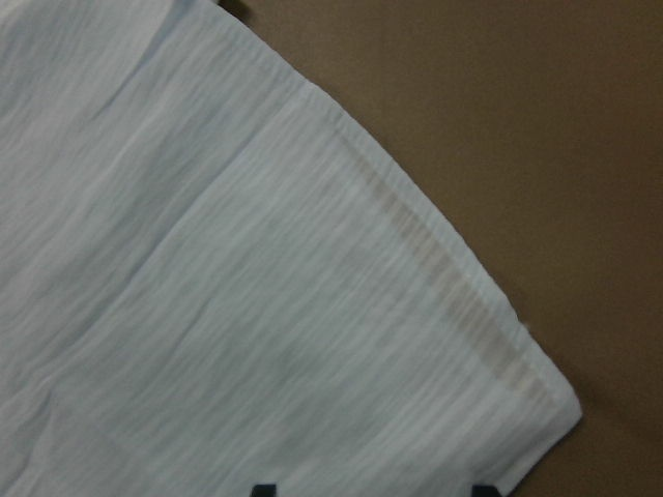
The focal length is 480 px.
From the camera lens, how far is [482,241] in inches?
6.49

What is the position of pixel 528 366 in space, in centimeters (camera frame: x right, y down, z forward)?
(6.3, 3.8, 15.3)

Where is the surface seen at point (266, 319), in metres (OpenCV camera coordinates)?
(-0.024, 0.026, 0.173)

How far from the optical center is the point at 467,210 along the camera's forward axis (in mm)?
168

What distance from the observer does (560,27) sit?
0.176m

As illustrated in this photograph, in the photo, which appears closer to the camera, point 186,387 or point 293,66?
point 186,387

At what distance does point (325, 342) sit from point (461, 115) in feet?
0.315

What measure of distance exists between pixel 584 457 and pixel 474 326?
50mm

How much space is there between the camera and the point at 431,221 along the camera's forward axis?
0.554 feet

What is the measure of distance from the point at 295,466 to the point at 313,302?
5.5 cm

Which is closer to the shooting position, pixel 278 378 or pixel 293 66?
pixel 278 378

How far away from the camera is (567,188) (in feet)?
0.535

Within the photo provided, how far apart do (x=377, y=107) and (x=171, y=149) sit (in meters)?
0.085

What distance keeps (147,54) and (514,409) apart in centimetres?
20.2

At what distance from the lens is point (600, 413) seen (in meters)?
0.146

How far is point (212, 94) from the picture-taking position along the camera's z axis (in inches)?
7.82

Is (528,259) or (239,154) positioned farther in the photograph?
(239,154)

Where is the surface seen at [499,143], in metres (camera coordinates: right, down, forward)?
(0.060, -0.037, 0.171)

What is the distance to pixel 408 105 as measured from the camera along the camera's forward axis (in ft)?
0.595

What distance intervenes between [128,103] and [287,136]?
75 mm

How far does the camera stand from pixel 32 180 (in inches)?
8.12
